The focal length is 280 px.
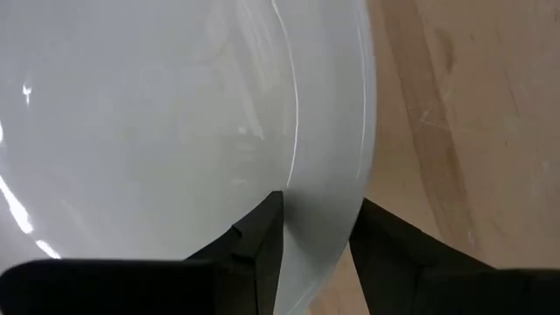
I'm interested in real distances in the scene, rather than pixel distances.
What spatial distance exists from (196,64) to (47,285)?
10.1 centimetres

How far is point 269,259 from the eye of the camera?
0.246 feet

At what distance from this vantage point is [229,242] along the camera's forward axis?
0.068 m

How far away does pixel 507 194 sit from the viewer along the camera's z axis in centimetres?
11.5

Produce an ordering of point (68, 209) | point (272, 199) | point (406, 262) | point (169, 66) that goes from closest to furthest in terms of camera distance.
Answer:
point (406, 262) → point (272, 199) → point (169, 66) → point (68, 209)

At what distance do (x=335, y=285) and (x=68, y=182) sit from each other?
14.7 cm

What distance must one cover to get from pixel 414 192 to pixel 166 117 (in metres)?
0.114

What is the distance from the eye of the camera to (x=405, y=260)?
63mm

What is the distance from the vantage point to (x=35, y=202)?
15.1 cm

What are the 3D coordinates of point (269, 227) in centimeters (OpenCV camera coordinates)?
(-0.4, 1.8, 7.7)

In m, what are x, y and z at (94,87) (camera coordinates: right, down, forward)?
(-0.089, -0.035, 0.132)

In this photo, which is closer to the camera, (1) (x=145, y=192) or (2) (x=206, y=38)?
(2) (x=206, y=38)

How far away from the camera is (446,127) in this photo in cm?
11.4

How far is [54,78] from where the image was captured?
134mm

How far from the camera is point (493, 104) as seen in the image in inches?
4.27

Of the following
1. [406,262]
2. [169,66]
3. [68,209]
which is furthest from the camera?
[68,209]

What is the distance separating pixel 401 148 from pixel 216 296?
103 mm

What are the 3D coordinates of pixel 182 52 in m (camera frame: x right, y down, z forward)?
(-0.042, -0.046, 0.119)

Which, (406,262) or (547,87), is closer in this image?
(406,262)

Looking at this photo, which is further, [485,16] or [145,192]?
[145,192]

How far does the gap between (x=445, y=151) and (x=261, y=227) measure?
0.086 m

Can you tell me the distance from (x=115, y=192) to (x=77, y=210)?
27 mm

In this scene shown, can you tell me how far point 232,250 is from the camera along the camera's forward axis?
64 mm
